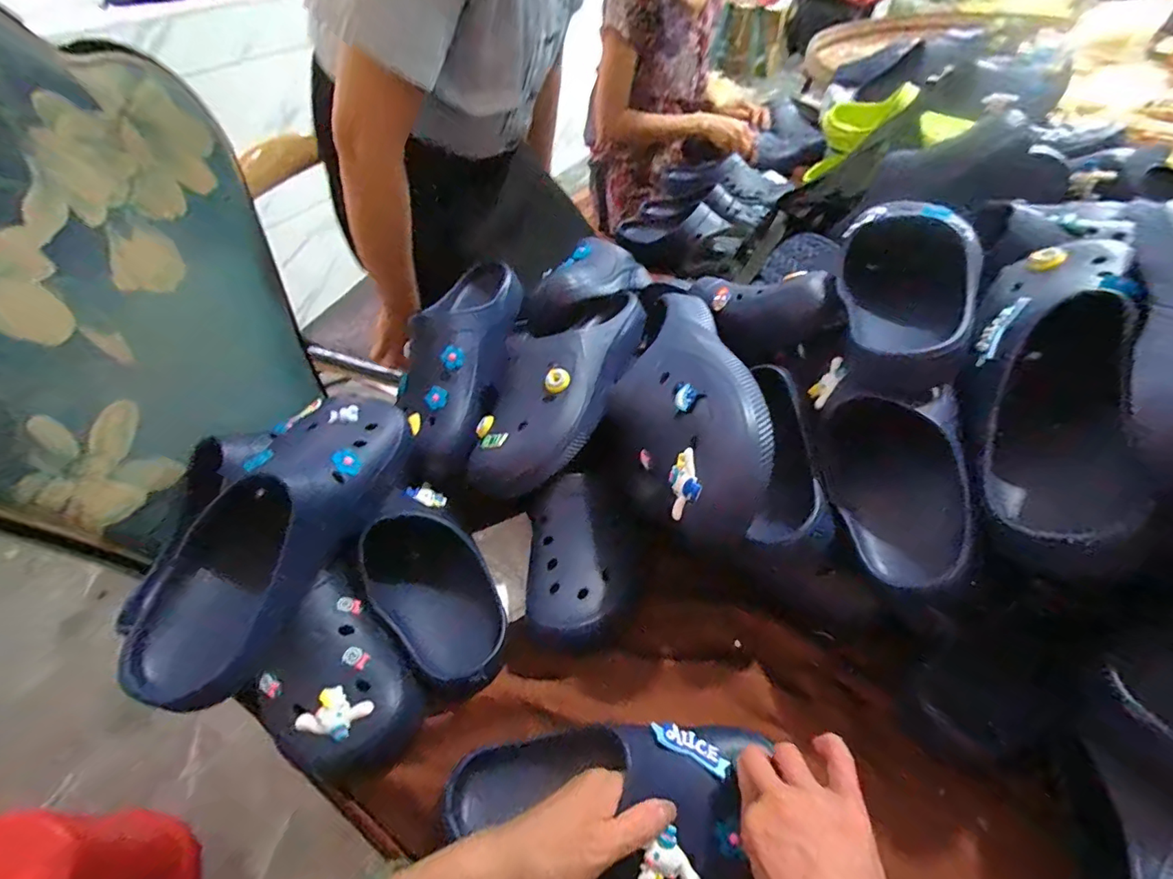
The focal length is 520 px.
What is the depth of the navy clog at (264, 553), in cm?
44.2
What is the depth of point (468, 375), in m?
0.57
